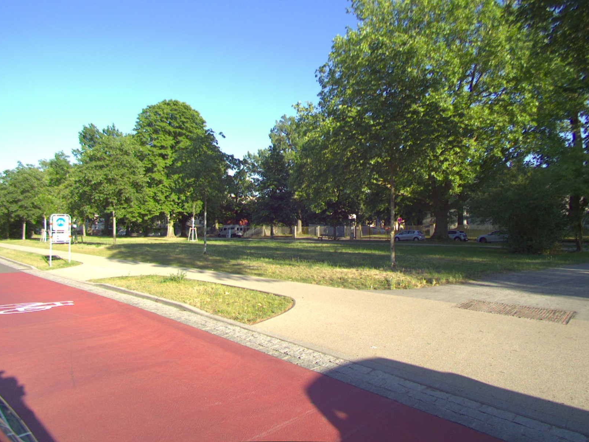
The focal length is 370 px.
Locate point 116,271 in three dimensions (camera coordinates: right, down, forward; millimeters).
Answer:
(-6450, 1774, 13104)

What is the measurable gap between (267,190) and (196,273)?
32.7m

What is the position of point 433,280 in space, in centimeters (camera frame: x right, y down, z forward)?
(341, 142, 910)

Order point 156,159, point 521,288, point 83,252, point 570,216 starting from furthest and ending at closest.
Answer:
point 156,159 > point 83,252 > point 570,216 > point 521,288

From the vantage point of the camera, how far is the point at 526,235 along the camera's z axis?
17498 mm

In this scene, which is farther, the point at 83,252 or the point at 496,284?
the point at 83,252

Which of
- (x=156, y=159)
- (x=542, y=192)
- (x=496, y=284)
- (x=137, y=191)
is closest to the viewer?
(x=496, y=284)

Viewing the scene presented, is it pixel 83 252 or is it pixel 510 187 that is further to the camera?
pixel 83 252

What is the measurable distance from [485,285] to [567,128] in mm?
29367

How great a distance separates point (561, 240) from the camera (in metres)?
16.7

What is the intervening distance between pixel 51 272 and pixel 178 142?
41.1 metres

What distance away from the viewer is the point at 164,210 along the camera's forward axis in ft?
157

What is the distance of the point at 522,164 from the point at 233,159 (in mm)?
15217

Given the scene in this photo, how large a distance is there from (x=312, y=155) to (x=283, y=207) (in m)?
16.4

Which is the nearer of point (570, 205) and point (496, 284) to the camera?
point (496, 284)

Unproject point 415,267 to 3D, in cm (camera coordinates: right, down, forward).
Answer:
(373, 139, 1141)

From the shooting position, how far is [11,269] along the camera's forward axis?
15.0 meters

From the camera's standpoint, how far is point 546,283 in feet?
28.1

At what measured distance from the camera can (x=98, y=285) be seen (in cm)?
989

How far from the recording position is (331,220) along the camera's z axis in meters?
38.9

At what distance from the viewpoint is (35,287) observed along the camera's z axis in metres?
9.48

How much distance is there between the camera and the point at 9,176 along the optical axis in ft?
142

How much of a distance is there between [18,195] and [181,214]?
19.4m
